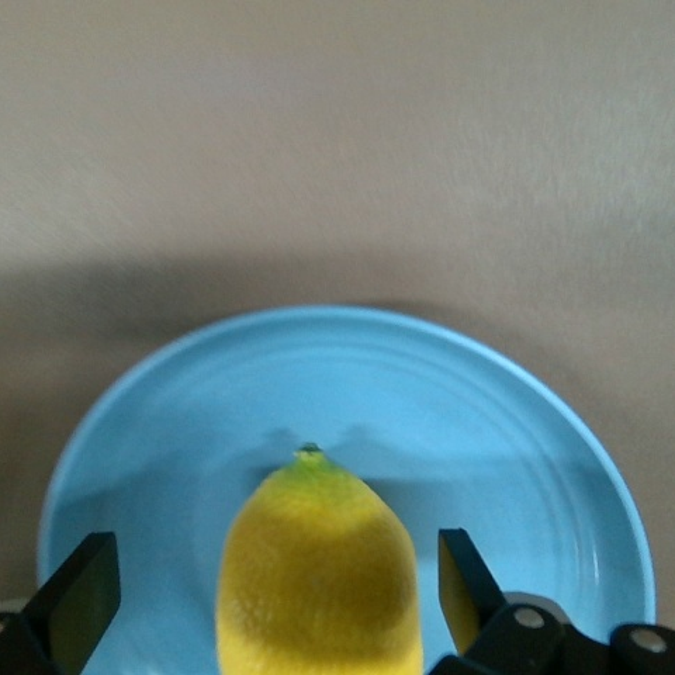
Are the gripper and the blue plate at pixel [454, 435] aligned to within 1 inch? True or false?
False.
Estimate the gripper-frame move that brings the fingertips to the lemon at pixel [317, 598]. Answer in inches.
0.4 inches right / 0.1 inches down / 1.0 inches back.
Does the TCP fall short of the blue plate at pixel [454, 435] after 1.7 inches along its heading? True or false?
False.
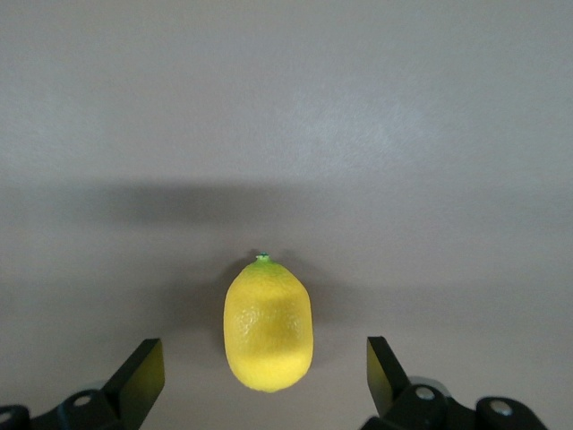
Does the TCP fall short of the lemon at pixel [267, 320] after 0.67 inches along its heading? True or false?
True.
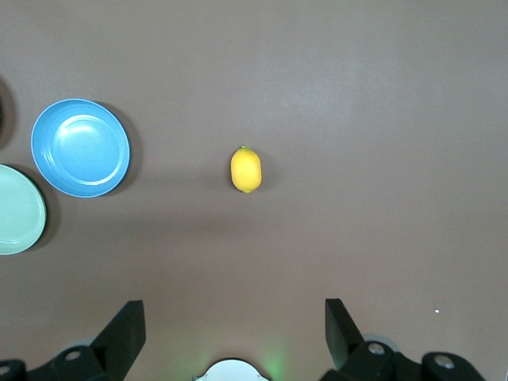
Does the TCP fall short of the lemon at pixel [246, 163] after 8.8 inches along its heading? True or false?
True.
